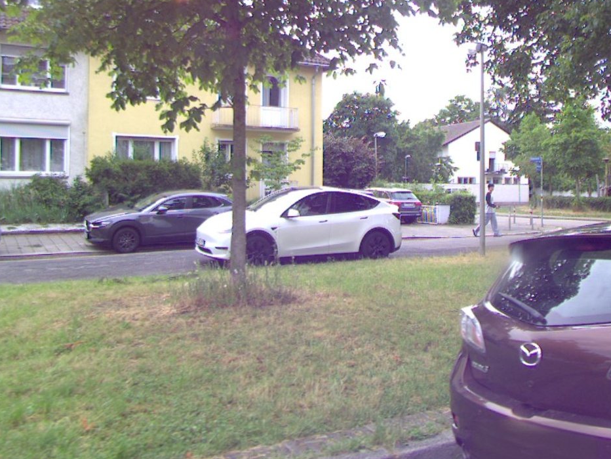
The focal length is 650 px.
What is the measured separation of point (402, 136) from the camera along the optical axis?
204 feet

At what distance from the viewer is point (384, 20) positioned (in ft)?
23.1

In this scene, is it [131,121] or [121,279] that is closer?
[121,279]

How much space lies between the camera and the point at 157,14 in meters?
7.44

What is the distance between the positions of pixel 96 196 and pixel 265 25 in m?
16.1

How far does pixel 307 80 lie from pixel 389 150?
3238cm

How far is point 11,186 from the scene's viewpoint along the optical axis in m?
22.9

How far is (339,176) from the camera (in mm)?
37833

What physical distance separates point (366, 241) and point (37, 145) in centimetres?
1520

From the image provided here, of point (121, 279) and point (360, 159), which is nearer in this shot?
point (121, 279)

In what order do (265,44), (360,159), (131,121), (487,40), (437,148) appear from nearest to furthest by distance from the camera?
(265,44) < (487,40) < (131,121) < (360,159) < (437,148)

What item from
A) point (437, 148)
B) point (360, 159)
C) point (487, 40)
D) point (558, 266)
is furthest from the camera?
point (437, 148)

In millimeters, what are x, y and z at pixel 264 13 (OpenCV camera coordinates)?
(-461, -2335, 7146)

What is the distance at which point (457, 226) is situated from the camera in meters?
25.0

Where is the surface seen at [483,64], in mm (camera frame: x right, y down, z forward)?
(4570, -4062, 16073)

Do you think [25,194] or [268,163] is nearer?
[25,194]

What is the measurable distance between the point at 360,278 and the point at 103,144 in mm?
17392

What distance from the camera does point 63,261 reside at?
14.0 metres

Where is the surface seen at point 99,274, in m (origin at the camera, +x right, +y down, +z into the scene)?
(-3.89, 0.81, 12.58)

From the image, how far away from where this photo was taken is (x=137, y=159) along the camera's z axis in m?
21.3

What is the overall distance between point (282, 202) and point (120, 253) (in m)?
5.02

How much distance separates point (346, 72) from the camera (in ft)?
29.8

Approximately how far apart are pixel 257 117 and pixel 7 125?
9565 mm
